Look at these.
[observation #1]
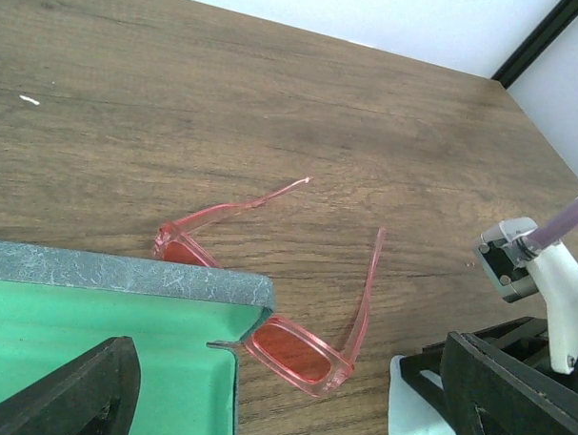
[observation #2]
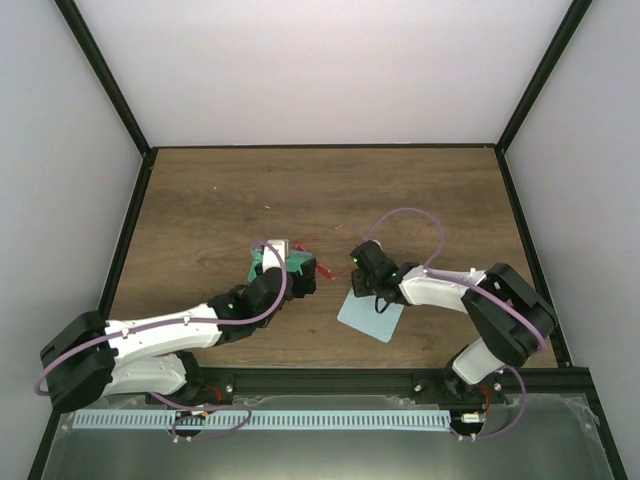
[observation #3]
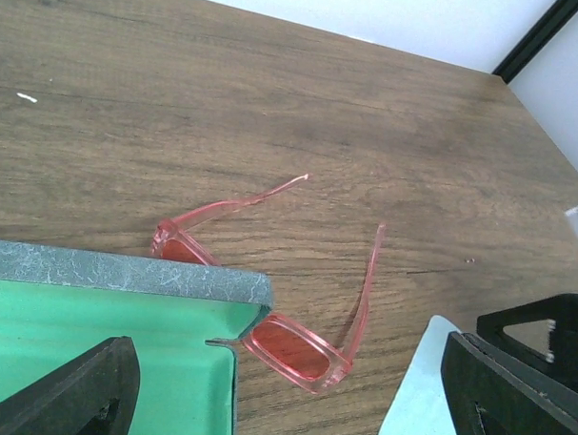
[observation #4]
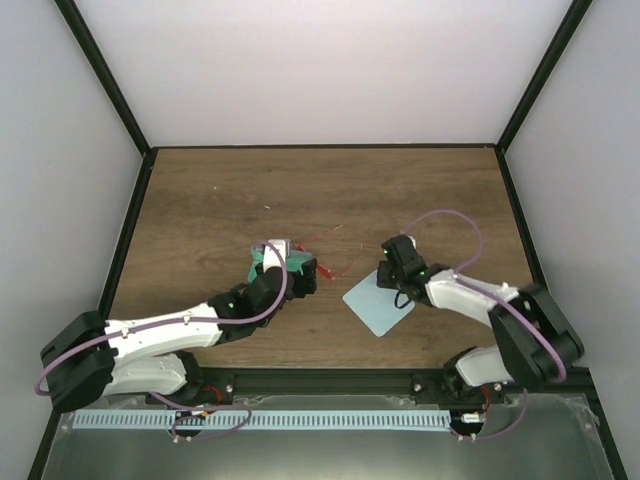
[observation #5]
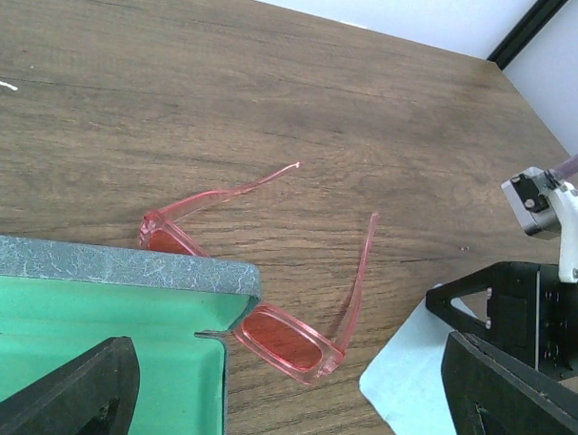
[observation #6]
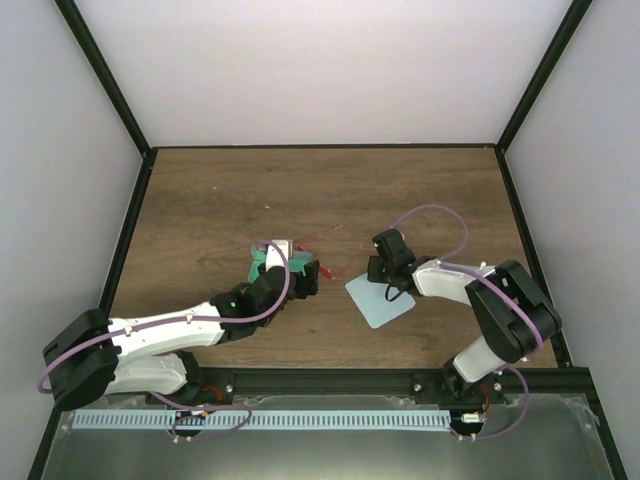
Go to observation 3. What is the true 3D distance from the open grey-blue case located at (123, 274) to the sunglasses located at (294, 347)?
Looks like 138 mm.
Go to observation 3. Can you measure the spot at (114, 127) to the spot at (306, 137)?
It comes to 182 mm.
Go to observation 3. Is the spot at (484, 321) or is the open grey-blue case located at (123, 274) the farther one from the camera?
I think the spot at (484, 321).
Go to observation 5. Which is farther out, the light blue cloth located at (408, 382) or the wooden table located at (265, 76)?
It would be the wooden table.
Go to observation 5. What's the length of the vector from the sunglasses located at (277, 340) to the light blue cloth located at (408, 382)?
About 100 mm apart.
